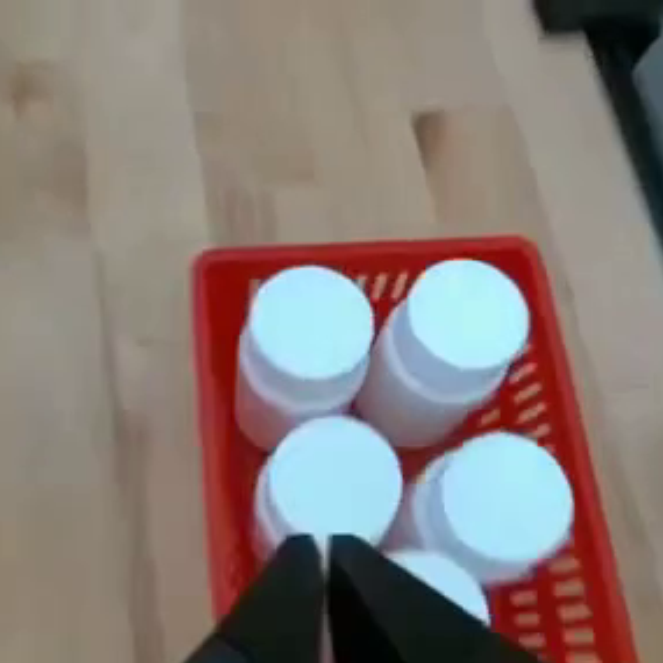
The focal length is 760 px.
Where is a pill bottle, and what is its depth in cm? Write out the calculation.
Location: (308, 331)
Edge pixels: (238, 355), (368, 355)
Size in pixels = 368 - 238 = 130 px
Physical size ≈ 3.8 cm
Distance from the camera = focal length · physical size / size in pixels = 760 · 3.8 / 130 = 22.2 cm
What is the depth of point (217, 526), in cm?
21.3
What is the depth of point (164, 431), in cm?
27.8
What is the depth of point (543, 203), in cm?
32.0
